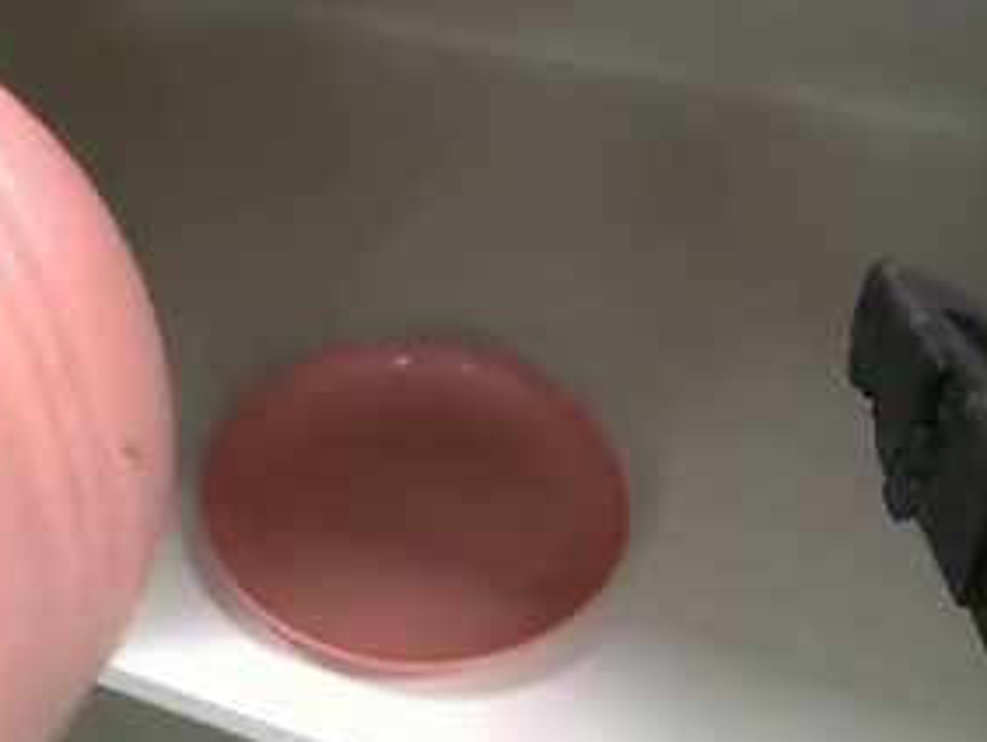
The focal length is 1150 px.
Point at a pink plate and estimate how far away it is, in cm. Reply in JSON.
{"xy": [414, 505], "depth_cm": 43.1}
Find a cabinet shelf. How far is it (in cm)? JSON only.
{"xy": [806, 708], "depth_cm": 36.6}
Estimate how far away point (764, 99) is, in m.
0.612
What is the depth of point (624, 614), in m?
0.394
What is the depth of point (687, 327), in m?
0.506
